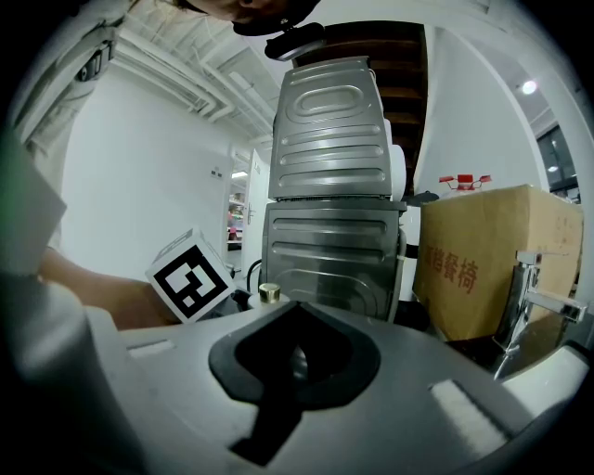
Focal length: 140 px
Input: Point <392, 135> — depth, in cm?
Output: about 120.6 cm
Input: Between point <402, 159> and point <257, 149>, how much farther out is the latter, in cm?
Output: about 181.4 cm
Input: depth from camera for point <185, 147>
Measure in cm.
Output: about 119.0 cm
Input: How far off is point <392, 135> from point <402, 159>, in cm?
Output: about 131.6 cm
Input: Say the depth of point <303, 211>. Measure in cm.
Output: about 49.3 cm
